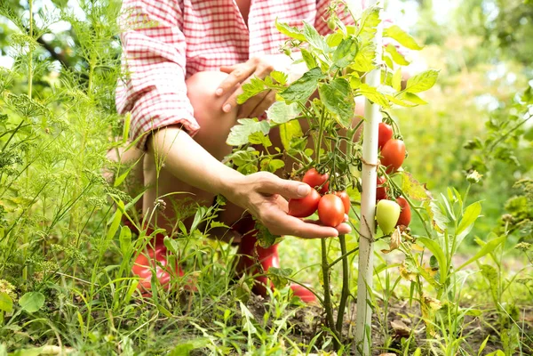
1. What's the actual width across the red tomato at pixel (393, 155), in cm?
4
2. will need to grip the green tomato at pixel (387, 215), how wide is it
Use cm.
4
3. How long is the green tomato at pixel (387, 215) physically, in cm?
5
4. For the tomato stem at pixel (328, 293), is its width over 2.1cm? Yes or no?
no
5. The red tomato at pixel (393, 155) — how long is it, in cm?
5
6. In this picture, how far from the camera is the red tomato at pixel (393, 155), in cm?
141
